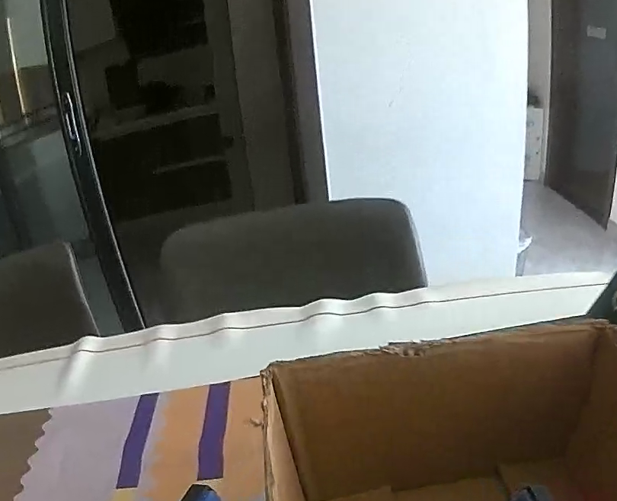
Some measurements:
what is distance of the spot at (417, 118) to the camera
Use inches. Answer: About 49.8 inches.
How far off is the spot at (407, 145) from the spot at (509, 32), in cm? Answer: About 45.8 centimeters.
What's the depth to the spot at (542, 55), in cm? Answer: About 300.8 centimeters.
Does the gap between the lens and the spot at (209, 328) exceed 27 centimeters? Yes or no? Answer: Yes.
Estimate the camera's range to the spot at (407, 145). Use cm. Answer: About 129.6 centimeters.
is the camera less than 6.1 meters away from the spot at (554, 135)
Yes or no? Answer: Yes.
